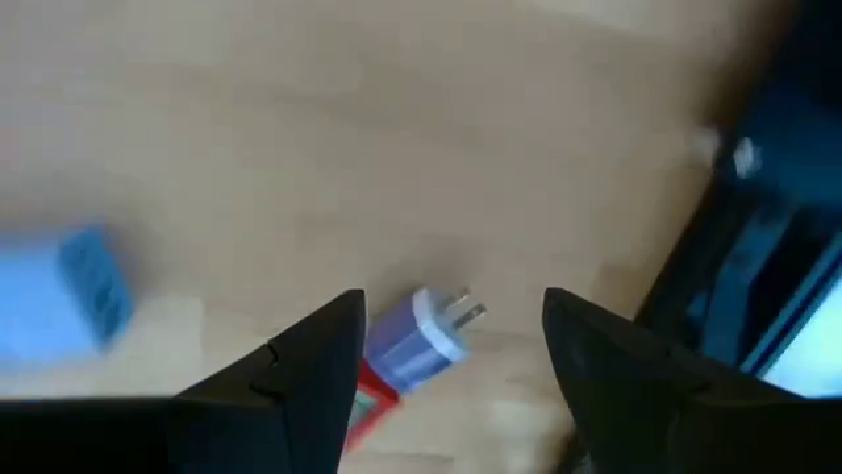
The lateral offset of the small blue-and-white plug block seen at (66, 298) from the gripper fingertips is 13 centimeters to the left.
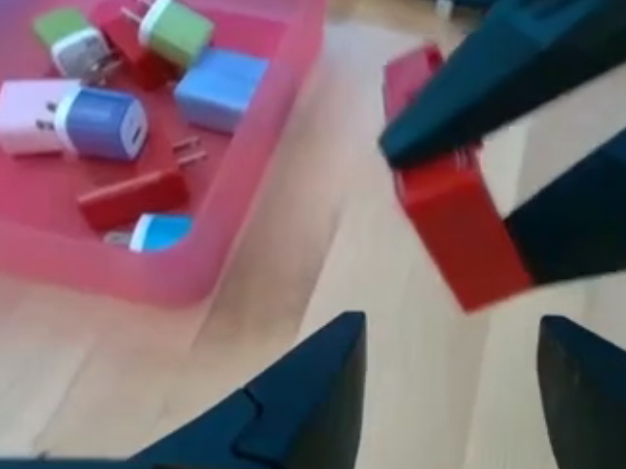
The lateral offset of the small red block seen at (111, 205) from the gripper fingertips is 16 centimeters to the left.
